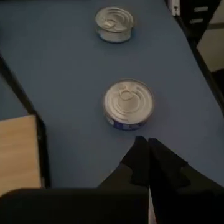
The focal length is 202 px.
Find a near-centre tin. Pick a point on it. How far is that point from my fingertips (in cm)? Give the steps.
Where the fingertips would meet: pixel (151, 148), depth: about 11.0 cm
Near-centre tin: pixel (128, 104), depth: about 33.2 cm
Forward = object depth - fingertip depth = 33.2 - 11.0 = 22.2 cm
Right of the fingertips: about -1.7 cm
Down from the fingertips: about -3.5 cm
Straight-line distance = sqrt(forward^2 + right^2 + down^2) = sqrt(22.2^2 + (-1.7)^2 + (-3.5)^2) = 22.5 cm
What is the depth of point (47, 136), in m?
0.324
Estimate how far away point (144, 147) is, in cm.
9.2
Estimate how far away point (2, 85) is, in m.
0.357
